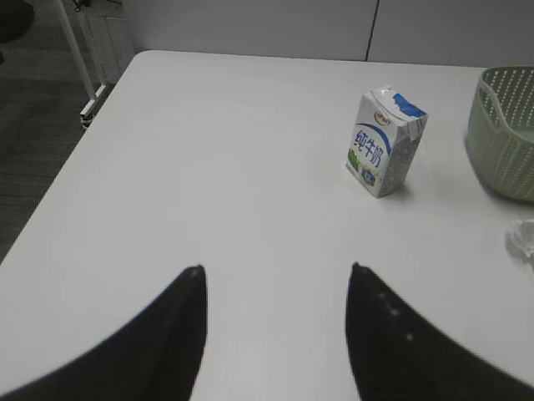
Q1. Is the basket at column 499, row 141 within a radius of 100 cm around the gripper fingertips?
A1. yes

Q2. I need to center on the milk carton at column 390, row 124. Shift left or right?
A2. right

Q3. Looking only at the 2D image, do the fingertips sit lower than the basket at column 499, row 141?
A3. yes

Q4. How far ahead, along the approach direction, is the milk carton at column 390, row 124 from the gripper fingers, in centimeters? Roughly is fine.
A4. 32 cm

